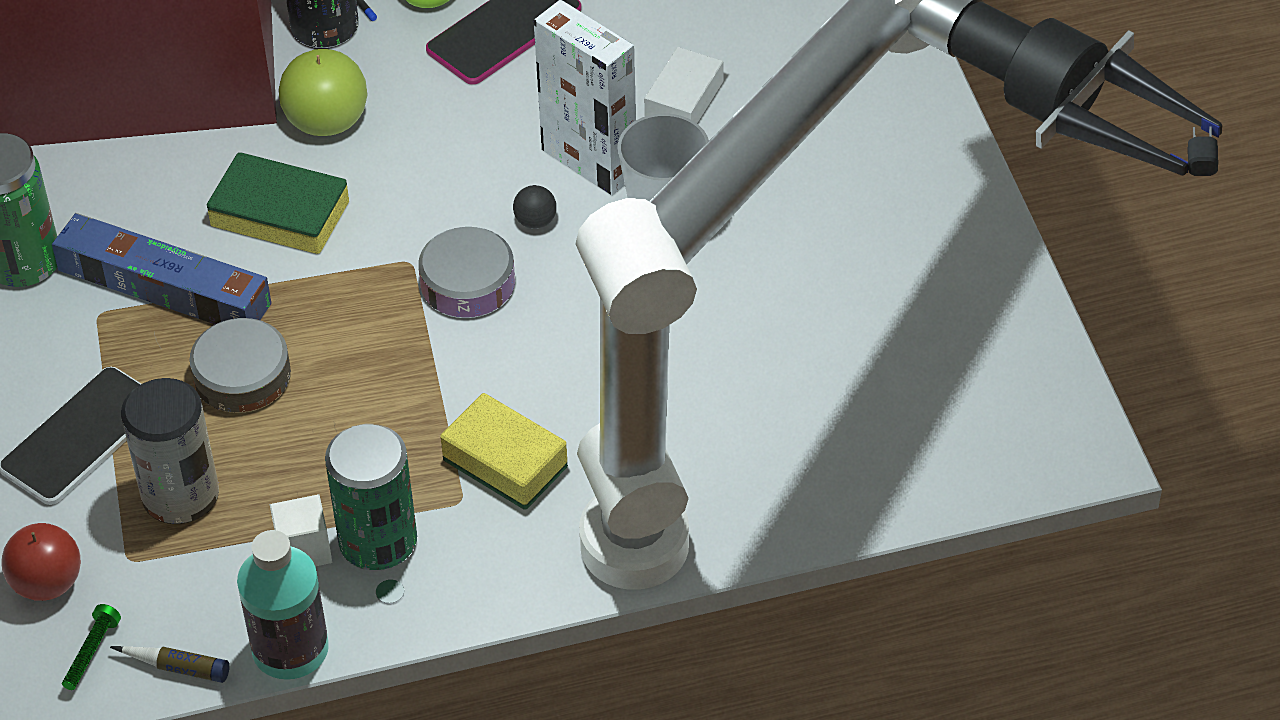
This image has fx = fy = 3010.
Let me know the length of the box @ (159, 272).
It's 0.7 feet long.
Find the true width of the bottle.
Maybe 0.2 feet.
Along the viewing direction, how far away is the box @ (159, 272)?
Roughly 8.8 feet.
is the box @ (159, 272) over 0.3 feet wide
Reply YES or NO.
NO.
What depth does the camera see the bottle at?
I'd estimate 7.8 feet.
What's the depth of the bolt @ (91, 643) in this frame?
8.0 feet or so.
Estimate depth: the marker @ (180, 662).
8.0 feet.
